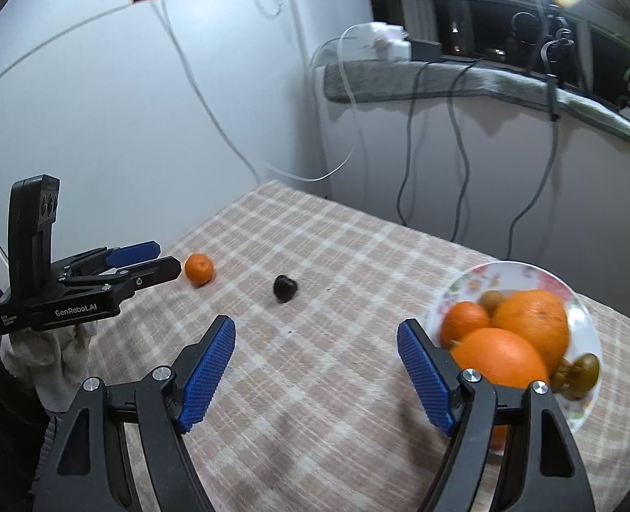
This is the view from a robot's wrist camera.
Judging by eye, the spot at pixel (x=204, y=397) is 8 centimeters from the camera.
The extra depth of the spot at pixel (x=237, y=446) over the spot at pixel (x=424, y=363) is 8 centimeters.
Measured in 3D, the distance from the spot at pixel (x=358, y=57) to the spot at pixel (x=301, y=218) is 38 centimeters.
